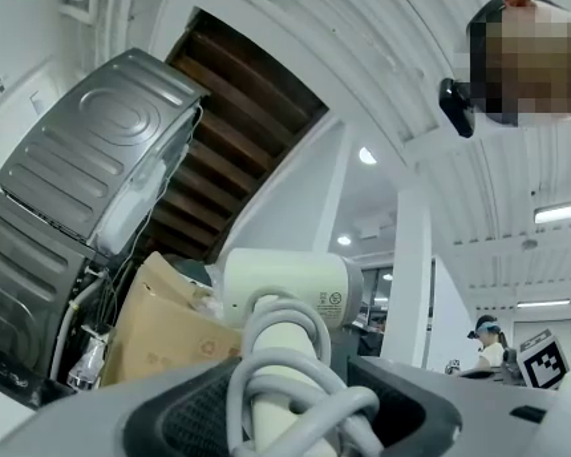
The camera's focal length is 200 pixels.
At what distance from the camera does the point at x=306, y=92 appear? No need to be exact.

1.5 m.

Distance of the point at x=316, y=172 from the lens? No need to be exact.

1.4 m.

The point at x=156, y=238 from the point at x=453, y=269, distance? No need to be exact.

4.4 m.

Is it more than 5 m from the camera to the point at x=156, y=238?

No.

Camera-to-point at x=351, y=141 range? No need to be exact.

1.5 m.

